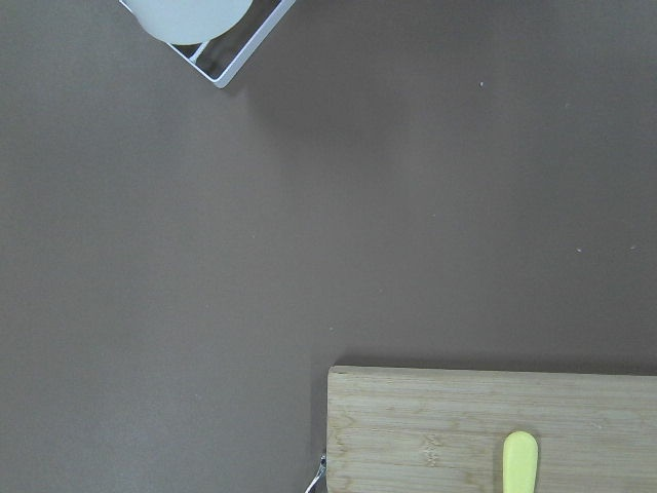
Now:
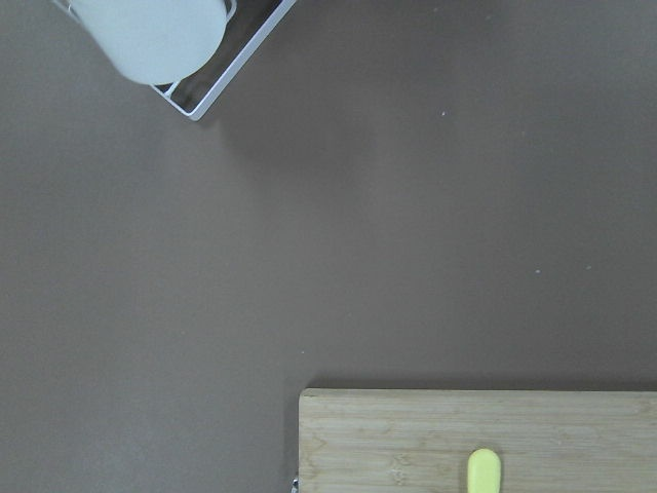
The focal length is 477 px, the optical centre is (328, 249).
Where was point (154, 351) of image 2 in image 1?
[179, 326]
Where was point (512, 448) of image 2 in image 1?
[550, 431]
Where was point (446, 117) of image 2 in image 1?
[486, 84]
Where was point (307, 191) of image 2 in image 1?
[337, 162]
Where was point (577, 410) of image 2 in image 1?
[619, 393]
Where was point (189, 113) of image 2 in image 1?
[215, 79]
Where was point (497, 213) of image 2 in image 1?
[538, 186]
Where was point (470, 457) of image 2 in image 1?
[506, 439]
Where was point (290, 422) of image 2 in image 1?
[317, 400]
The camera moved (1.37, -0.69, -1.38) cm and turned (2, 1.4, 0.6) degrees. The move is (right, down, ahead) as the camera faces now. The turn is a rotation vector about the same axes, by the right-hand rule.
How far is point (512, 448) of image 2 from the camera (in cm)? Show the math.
Same point in image 1: (550, 431)
Lens distortion: small
Without the rotation = (550, 431) rotated by (-2, -1.4, -0.6) degrees = (541, 446)
Parallax in x = 541 - 512 = 29 px
Pixels from centre = 541 - 328 = 213 px
Depth = (focal length × move right - pixels from centre × move ahead) / parallax = (477 × 1.37 - 213 × (-1.38)) / 29 = (653.49 - (-293.94)) / 29 = 947.43 / 29 = 32.7 cm
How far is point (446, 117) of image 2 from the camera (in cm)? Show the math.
Same point in image 1: (486, 84)
Lens distortion: small
Without the rotation = (486, 84) rotated by (-2, -1.4, -0.6) degrees = (470, 102)
Parallax in x = 470 - 446 = 24 px
Pixels from centre = 470 - 328 = 142 px
Depth = (focal length × move right - pixels from centre × move ahead) / parallax = (477 × 1.37 - 142 × (-1.38)) / 24 = (653.49 - (-195.96)) / 24 = 849.45 / 24 = 35.4 cm
